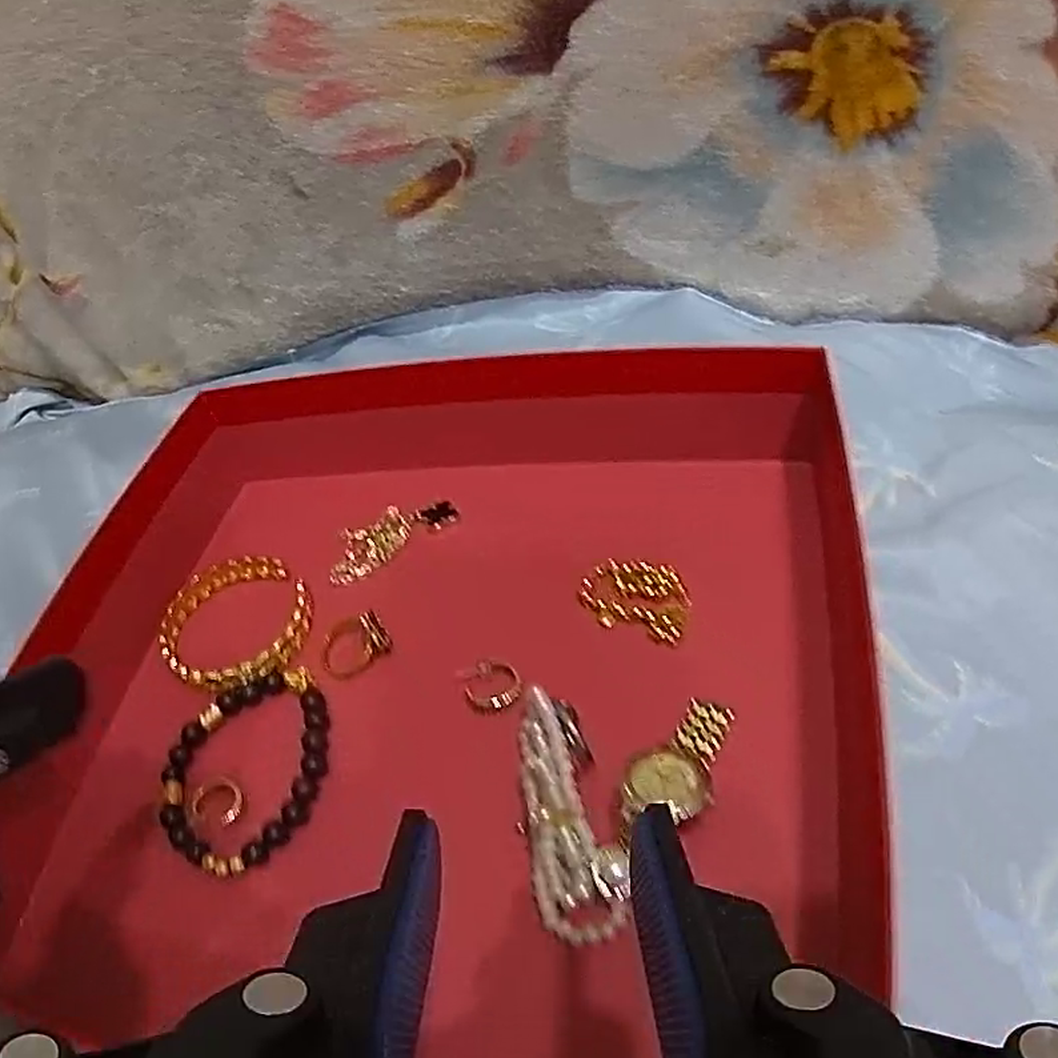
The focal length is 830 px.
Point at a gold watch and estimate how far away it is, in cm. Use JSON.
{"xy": [672, 774], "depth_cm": 20.0}
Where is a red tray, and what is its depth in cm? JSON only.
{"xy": [709, 461], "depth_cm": 29.2}
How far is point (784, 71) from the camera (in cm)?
26.2
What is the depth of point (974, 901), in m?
0.184
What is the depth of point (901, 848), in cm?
19.9
